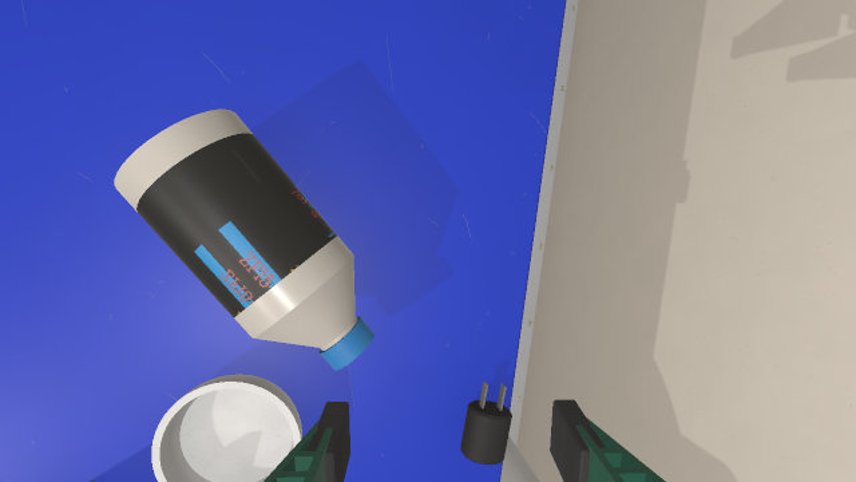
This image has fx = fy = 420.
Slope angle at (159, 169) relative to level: 8°
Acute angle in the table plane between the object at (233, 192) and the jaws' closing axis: 51°
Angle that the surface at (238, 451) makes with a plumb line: 90°
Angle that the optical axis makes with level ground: 80°
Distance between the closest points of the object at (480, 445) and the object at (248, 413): 0.10 meters
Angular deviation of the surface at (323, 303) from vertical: 48°
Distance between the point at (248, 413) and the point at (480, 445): 0.15 meters
